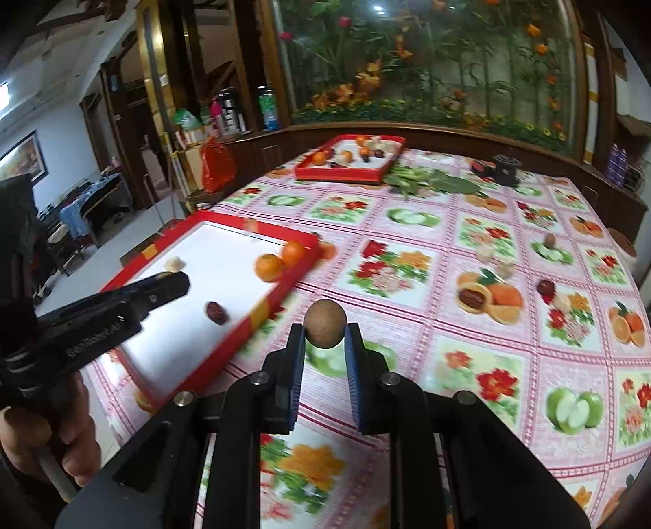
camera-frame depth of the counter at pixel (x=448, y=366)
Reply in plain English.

The camera is 17.2 centimetres from the counter at pixel (x=448, y=366).

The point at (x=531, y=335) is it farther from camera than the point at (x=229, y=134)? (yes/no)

No.

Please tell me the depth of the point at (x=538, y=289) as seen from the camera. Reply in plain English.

Maybe 20.7 centimetres.

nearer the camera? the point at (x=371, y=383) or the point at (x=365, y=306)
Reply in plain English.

Going with the point at (x=371, y=383).

